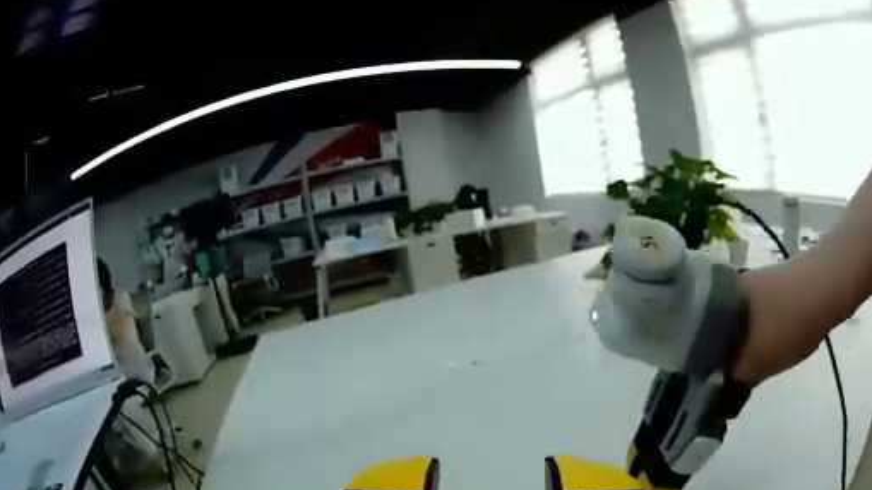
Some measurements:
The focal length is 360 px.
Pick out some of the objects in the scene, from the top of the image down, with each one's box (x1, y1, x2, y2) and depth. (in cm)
green potted plant: [606, 149, 738, 248]; 89.6 cm
white storage box: [379, 175, 401, 197]; 519.7 cm
white storage box: [355, 178, 377, 202]; 504.4 cm
white storage box: [332, 183, 356, 207]; 491.9 cm
white storage box: [312, 188, 332, 212]; 481.2 cm
white storage box: [440, 209, 485, 235]; 323.3 cm
white cabinet: [406, 235, 459, 293]; 308.1 cm
white storage box: [279, 236, 305, 257]; 472.3 cm

